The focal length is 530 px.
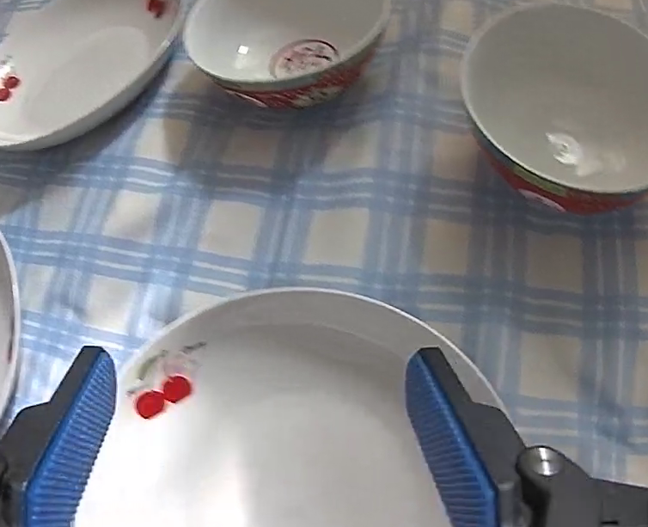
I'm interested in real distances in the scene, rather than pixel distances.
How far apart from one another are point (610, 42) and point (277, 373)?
0.227 metres

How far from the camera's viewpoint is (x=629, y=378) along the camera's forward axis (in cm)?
20.2

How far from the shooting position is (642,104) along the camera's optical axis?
0.714 feet

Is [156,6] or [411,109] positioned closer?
[411,109]

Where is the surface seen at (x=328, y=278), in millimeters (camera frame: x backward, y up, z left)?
(-246, -7, -2)

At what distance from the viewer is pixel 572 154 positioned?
245 millimetres

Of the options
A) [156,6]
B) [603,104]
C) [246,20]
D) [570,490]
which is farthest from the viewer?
[156,6]

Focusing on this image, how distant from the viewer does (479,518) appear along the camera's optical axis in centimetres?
7.4

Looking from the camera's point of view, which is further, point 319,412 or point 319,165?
point 319,165

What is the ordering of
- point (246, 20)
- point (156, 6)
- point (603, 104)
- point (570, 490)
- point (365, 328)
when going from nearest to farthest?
point (570, 490), point (365, 328), point (603, 104), point (246, 20), point (156, 6)

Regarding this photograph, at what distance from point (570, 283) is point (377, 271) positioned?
9.1 cm

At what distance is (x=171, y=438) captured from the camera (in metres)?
0.225

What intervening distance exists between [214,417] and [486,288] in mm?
134

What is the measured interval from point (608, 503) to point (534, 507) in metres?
0.015

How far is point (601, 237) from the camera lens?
0.232 meters

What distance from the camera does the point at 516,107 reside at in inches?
9.76

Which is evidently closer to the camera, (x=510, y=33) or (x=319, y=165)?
(x=510, y=33)

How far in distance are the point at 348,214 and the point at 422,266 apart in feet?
0.145

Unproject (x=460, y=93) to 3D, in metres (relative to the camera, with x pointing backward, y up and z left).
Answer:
(-0.274, 0.091, -0.077)

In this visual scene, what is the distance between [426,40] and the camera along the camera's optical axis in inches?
11.32

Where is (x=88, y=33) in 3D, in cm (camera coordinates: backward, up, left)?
(-37.0, 18.5, 18.9)

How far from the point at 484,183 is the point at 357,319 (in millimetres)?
98

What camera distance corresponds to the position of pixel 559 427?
0.658 ft
